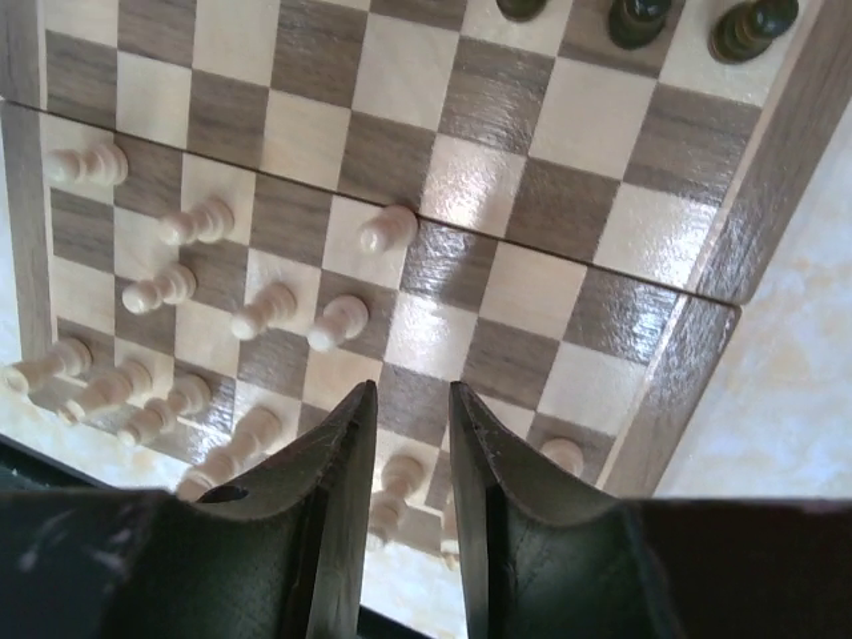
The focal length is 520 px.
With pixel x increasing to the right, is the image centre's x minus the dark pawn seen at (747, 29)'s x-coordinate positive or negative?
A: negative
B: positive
A
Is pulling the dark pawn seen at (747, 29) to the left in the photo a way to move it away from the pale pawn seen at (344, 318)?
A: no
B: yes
A
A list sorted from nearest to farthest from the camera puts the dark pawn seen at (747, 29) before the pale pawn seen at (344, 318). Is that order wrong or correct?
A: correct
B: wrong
A
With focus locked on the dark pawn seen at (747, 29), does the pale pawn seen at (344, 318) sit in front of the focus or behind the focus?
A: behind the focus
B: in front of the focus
A
